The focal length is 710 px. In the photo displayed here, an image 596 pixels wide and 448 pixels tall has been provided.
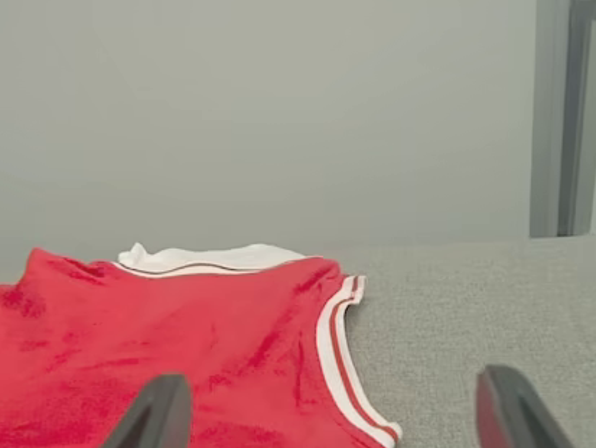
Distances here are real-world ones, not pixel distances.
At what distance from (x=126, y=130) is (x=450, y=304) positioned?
46.4 centimetres

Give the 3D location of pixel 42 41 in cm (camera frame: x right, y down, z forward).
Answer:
(-25.2, -18.0, 72.4)

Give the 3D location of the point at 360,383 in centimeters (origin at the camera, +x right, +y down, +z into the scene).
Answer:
(3.0, 7.7, 33.9)

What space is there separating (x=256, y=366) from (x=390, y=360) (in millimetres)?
69

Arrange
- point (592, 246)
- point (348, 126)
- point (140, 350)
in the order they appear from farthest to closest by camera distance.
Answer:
point (348, 126)
point (592, 246)
point (140, 350)

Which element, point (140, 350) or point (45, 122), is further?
point (45, 122)

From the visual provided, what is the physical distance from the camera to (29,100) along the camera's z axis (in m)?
0.750

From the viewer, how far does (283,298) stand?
1.294ft

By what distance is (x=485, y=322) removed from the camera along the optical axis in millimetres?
385

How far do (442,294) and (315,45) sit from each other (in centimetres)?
37.3

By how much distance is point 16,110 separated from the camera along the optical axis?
2.477 feet

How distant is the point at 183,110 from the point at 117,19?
0.351ft

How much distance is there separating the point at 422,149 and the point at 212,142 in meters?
0.220

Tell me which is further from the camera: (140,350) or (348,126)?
(348,126)

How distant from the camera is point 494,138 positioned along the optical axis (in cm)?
74.3

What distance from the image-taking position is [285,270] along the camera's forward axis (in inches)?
17.07

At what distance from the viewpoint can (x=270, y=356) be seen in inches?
13.59

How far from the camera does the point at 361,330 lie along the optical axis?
386 mm

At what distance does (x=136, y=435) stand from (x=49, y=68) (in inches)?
27.85

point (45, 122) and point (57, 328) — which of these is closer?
point (57, 328)

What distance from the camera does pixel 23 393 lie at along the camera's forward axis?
0.323 metres

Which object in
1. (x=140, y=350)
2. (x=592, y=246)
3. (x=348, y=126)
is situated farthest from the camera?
(x=348, y=126)

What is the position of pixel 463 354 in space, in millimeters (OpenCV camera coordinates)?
(84, 66, 354)
